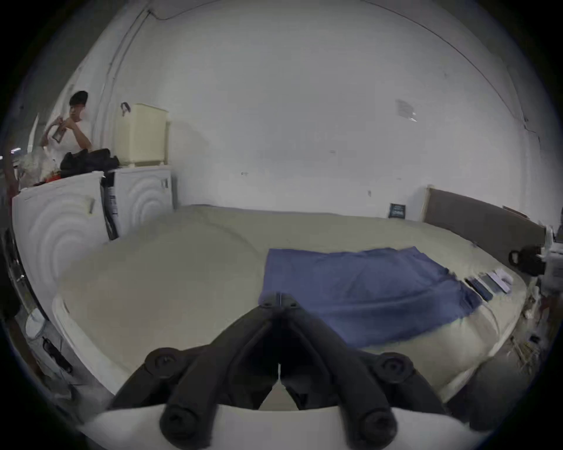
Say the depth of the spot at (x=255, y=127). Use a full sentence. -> The spot at (x=255, y=127) is at a depth of 107.8 centimetres.
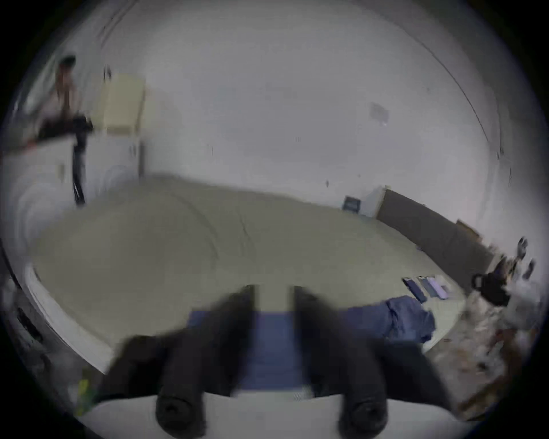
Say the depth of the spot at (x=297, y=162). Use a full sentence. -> The spot at (x=297, y=162) is at a depth of 119.3 centimetres.
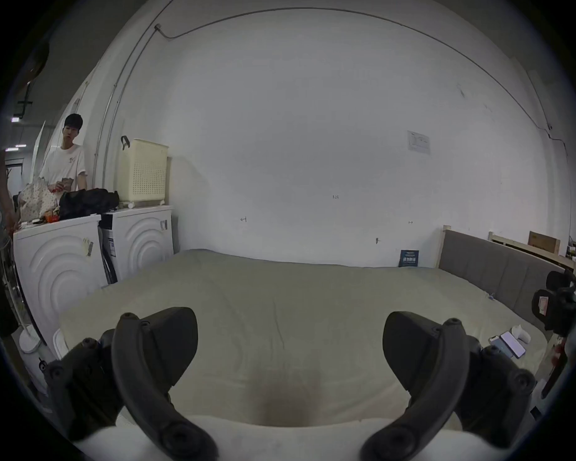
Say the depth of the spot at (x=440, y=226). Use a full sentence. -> The spot at (x=440, y=226) is at a depth of 108.2 centimetres.
